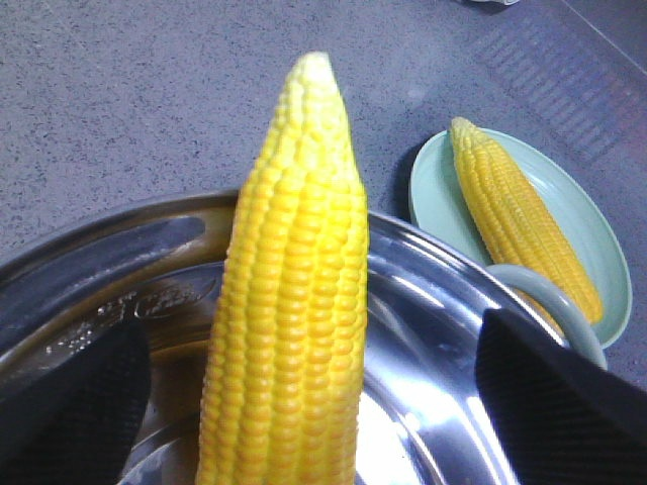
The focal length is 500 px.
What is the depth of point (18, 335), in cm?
12.6
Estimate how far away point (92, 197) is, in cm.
28.5
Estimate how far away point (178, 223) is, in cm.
15.2
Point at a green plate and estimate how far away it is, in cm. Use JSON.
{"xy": [437, 204], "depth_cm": 38.0}
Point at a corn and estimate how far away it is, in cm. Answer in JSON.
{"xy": [284, 378], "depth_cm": 12.8}
